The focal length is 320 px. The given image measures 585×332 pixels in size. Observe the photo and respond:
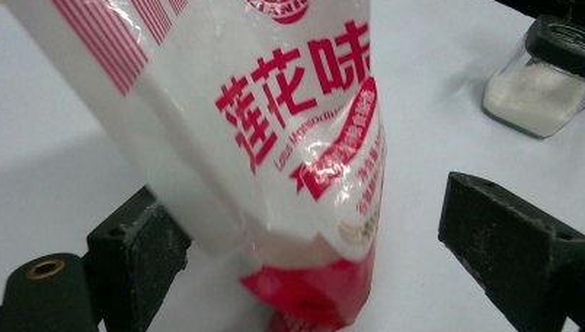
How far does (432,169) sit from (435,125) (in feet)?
0.19

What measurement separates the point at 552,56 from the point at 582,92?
4.3cm

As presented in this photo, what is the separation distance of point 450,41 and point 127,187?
0.42 m

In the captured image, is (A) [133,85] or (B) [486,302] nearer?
(A) [133,85]

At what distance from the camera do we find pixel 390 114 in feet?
0.96

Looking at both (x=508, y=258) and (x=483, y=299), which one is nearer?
(x=508, y=258)

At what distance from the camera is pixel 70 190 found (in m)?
0.18

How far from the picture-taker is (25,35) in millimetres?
265

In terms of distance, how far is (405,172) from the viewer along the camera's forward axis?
0.815 ft

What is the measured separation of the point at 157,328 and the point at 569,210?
314 mm

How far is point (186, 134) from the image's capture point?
0.07 meters

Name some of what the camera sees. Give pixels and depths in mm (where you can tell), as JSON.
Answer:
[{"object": "jar", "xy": [540, 88], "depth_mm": 282}, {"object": "bag", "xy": [272, 140]}]

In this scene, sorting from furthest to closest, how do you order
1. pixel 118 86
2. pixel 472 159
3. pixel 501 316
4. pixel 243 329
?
pixel 472 159 → pixel 501 316 → pixel 243 329 → pixel 118 86

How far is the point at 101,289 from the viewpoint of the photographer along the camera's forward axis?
0.06 metres

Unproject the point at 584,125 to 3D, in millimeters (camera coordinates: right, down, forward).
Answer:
(319, -44, 347)

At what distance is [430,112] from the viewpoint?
30.6 centimetres

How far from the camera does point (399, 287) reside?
0.19 meters

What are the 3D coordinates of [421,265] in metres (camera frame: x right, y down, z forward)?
(0.081, 0.063, 0.199)
